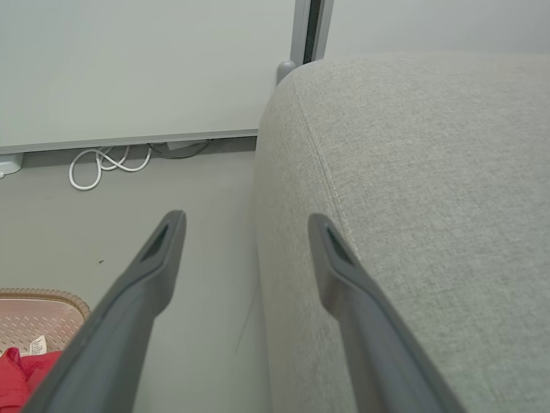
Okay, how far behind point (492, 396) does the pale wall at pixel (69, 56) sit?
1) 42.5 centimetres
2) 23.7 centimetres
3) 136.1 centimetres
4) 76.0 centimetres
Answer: 1)
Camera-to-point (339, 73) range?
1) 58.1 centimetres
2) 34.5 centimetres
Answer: 2)
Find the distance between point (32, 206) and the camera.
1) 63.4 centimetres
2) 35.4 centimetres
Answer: 1)
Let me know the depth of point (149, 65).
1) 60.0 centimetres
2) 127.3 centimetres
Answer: 1)
